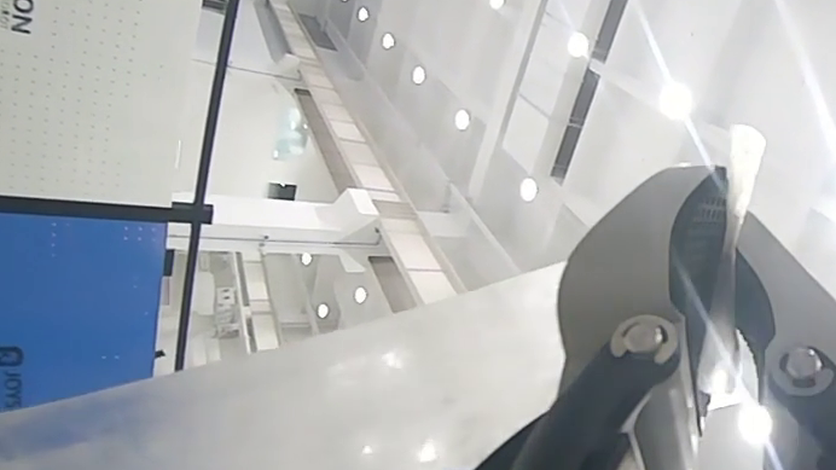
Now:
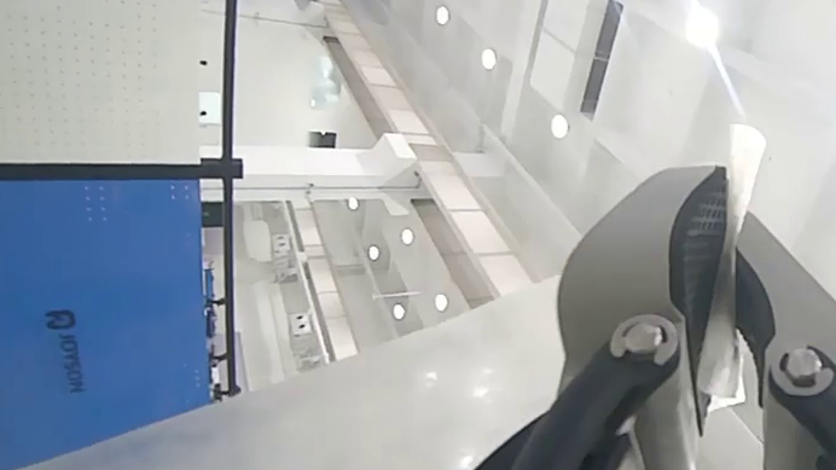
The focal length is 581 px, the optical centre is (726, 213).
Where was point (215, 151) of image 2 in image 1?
[187, 196]
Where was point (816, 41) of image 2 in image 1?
[784, 119]
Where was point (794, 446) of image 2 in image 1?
on the gripper
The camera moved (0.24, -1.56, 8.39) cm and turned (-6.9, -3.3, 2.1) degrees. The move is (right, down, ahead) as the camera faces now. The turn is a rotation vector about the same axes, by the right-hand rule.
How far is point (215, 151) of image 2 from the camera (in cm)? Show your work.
In image 1: (187, 196)
Lens distortion: too large to triangulate
Depth ≈ 191.2 cm
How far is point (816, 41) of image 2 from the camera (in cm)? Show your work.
In image 1: (784, 119)
Lens distortion: small
Without the rotation = (784, 119) rotated by (6.9, 3.3, -2.1) degrees = (815, 42)
Shift in x = 815 - 816 = -1 px, too small to triangulate
Depth ≈ 662.2 cm
